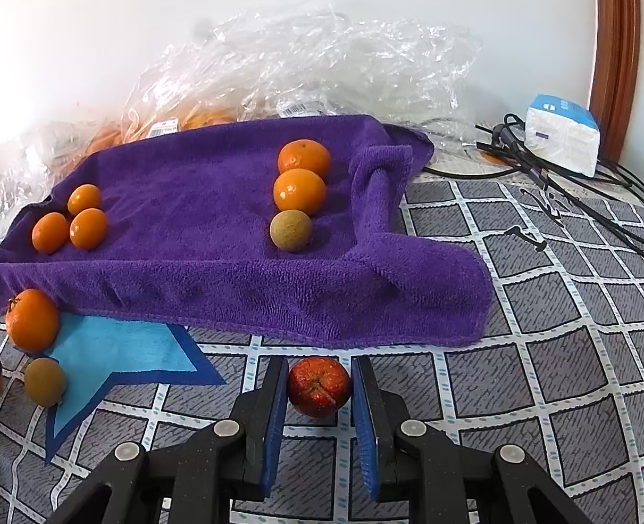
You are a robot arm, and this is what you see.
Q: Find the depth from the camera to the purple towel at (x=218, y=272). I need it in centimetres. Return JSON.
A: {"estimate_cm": 13.9}
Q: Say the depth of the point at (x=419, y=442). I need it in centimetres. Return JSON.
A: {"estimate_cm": 6.9}
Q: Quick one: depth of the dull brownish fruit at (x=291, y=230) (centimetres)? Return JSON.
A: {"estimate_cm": 18.3}
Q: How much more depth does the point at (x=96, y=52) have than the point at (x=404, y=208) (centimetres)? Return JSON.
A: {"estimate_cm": 13.4}
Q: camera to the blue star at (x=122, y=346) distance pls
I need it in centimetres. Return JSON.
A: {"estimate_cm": 15.4}
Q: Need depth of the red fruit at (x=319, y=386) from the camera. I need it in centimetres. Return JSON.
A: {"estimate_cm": 10.5}
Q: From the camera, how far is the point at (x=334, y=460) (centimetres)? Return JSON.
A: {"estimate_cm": 10.7}
